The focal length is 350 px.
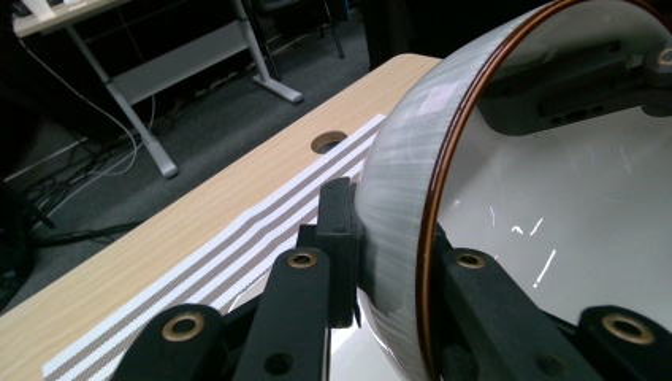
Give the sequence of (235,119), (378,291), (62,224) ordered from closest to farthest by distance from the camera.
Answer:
(378,291) < (62,224) < (235,119)

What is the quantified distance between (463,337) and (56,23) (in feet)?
4.892

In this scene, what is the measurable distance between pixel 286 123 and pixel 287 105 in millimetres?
171

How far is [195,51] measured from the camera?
1.791 meters

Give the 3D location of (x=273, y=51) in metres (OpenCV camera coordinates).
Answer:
(-0.445, -0.987, 2.435)

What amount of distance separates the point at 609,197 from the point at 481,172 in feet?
0.166

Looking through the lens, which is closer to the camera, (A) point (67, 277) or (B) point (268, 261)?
(B) point (268, 261)

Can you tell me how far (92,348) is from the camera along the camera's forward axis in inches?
12.09

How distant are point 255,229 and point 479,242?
0.268 m

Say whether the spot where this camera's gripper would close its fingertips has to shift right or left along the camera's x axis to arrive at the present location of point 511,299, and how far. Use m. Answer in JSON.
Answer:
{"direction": "right", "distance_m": 0.020}

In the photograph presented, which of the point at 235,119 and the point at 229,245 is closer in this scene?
the point at 229,245

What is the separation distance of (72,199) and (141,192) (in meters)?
0.395

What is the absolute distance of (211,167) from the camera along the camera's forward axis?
1.612m

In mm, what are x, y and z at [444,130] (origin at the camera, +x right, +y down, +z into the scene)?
(21, -12, 68)

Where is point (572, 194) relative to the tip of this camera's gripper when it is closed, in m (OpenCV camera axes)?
(0.089, -0.006, 0.029)

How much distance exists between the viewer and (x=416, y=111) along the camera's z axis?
8.0 cm

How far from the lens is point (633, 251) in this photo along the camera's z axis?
131 millimetres

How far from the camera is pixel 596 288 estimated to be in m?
0.135

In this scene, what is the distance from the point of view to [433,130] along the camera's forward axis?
0.231 feet

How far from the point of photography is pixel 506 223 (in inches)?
5.75

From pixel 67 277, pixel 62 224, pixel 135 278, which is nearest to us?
pixel 135 278

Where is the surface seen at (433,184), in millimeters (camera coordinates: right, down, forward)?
(19, -1, 66)

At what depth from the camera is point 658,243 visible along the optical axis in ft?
0.417

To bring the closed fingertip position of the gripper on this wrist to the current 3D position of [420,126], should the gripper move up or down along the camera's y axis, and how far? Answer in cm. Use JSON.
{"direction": "up", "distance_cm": 2.1}

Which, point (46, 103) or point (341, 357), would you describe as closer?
point (341, 357)

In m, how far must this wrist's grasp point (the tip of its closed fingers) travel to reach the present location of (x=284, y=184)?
0.306

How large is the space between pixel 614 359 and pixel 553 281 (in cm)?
10.6
